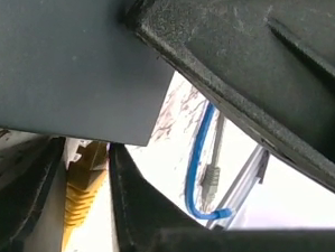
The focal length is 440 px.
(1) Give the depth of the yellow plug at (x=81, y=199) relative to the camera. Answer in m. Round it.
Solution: ~0.15 meters
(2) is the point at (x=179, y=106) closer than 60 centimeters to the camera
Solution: Yes
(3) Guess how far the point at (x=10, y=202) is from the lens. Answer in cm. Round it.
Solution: ~8 centimeters
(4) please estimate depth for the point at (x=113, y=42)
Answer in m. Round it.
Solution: ~0.11 meters
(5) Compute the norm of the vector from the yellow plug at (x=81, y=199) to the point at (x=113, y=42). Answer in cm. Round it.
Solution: ~6 centimeters
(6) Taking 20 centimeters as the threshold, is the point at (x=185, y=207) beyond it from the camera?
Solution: Yes
